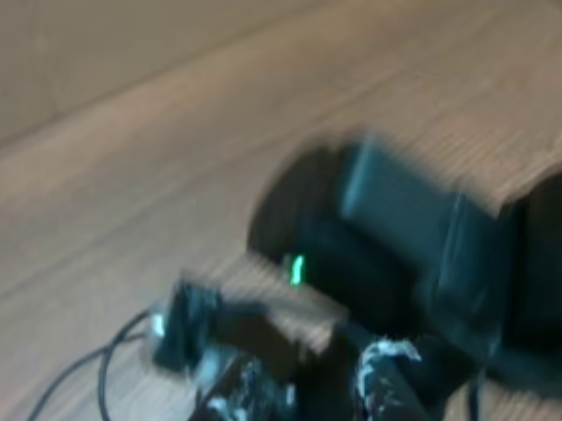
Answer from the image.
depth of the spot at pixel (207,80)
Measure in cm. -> 78.1cm
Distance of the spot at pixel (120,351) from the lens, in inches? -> 23.1in
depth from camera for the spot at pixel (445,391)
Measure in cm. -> 26.6cm
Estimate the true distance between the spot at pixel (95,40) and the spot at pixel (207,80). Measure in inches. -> 6.0in
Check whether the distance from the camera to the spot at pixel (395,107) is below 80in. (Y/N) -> Y
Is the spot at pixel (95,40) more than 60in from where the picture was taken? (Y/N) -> N
